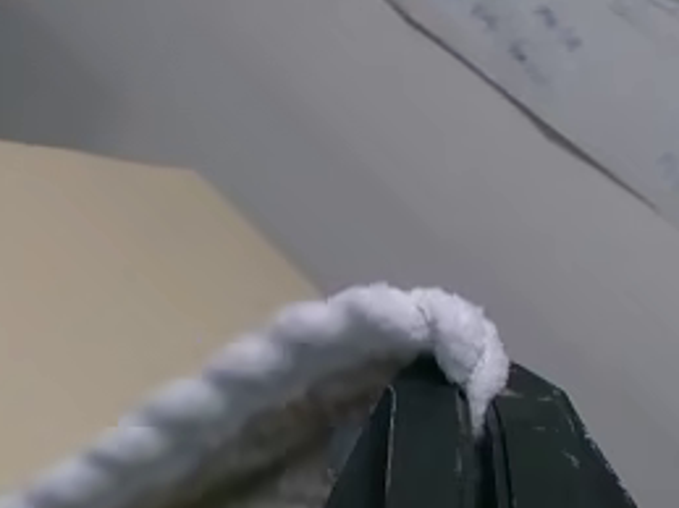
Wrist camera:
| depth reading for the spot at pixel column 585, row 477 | 0.095 metres |
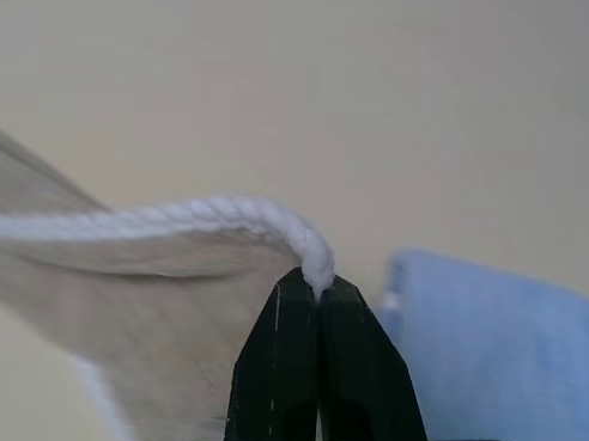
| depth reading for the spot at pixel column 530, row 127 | 0.357 metres |
